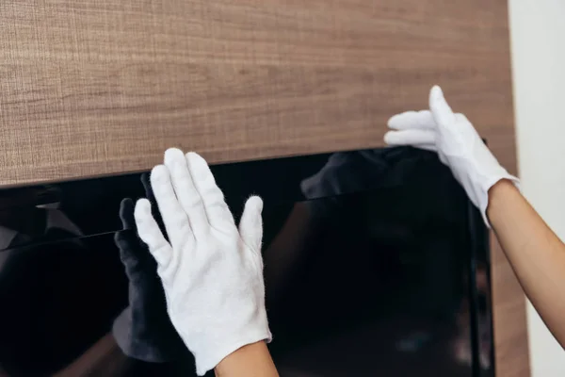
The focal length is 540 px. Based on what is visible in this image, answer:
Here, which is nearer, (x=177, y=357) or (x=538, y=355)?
(x=177, y=357)

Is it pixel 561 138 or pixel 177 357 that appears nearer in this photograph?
pixel 177 357

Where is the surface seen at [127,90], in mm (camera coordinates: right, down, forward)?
(-206, -131, 714)

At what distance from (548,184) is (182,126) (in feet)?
3.12

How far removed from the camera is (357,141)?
3.14 feet

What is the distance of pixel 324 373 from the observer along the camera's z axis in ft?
2.28

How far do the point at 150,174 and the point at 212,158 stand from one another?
24 centimetres

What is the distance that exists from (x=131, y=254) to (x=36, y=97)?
25cm

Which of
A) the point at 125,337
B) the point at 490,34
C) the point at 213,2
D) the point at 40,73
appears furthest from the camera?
the point at 490,34

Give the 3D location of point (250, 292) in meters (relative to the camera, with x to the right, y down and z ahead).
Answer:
(-0.04, 0.12, 0.60)

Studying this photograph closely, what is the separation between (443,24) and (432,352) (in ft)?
2.12

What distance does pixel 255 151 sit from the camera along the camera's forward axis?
0.84 m

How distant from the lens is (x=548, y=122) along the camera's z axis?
1.29 metres

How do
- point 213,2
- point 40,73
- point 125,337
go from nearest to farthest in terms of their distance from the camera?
point 125,337
point 40,73
point 213,2

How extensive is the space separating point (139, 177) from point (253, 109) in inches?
12.6

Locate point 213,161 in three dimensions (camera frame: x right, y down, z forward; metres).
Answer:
(-0.10, -0.04, 0.79)

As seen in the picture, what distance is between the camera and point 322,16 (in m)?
0.90

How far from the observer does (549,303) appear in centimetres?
77

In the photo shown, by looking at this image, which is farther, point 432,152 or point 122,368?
point 432,152

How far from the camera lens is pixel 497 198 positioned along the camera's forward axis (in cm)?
82

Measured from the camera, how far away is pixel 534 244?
788 millimetres

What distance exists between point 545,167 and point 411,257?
69cm

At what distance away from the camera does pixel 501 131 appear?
1210 mm
